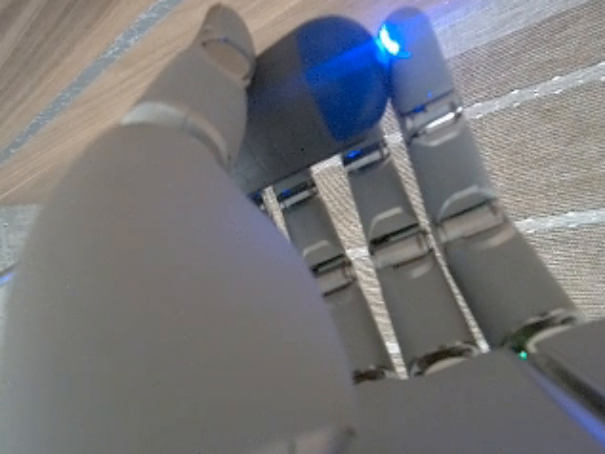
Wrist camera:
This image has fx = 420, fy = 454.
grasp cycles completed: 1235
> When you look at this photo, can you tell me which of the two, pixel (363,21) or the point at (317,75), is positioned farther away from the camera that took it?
pixel (363,21)
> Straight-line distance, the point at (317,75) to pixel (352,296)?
59 millimeters
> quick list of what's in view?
grey robot hand, dark rounded object, blue light, woven striped cloth, wood-look surface
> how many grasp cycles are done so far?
1235 grasp cycles
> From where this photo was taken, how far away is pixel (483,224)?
115 millimeters
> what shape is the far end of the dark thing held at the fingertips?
rounded
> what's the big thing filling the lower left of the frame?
It looks like the smooth grey base of the robot hand's thumb.
